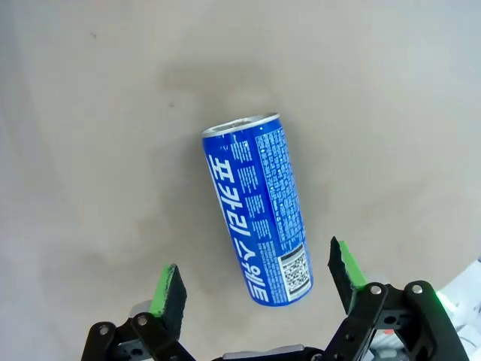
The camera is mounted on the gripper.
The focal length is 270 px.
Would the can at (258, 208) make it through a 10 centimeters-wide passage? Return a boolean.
true
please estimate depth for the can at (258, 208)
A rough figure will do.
It's roughly 6 inches from the lens.
